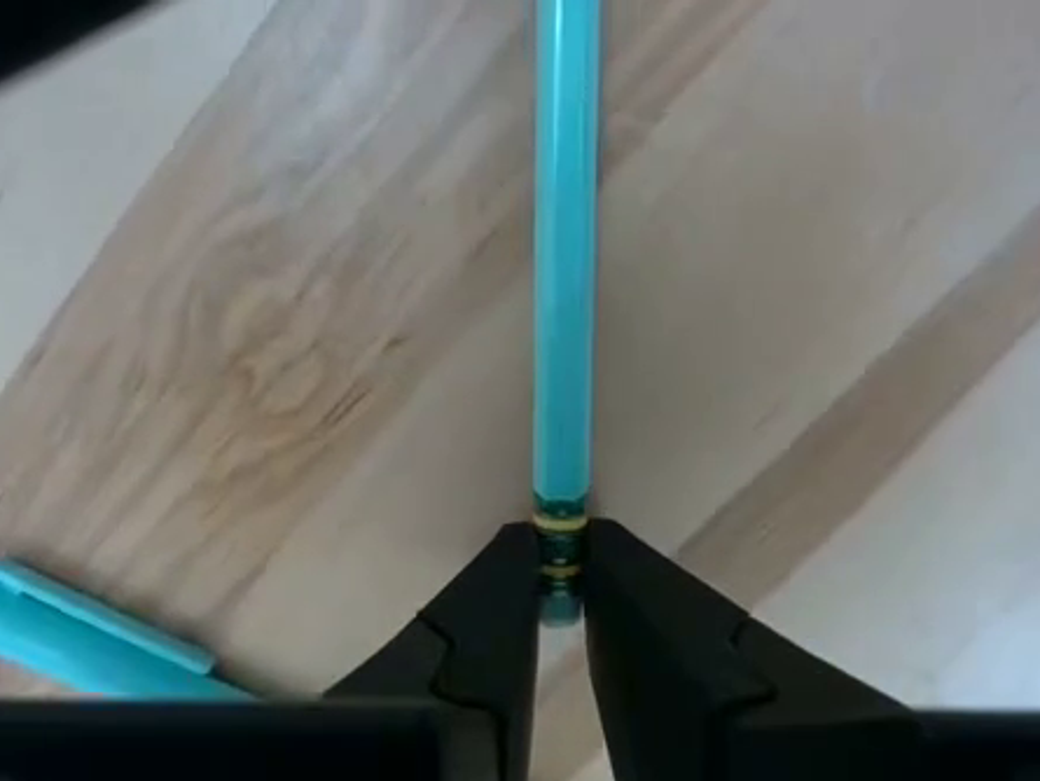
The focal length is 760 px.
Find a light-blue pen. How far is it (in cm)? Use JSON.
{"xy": [10, 611], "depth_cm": 11.3}
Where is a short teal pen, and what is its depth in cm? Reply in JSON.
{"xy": [566, 223], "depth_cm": 9.7}
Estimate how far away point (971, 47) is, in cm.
9.2
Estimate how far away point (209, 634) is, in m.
0.12
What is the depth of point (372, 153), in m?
0.10
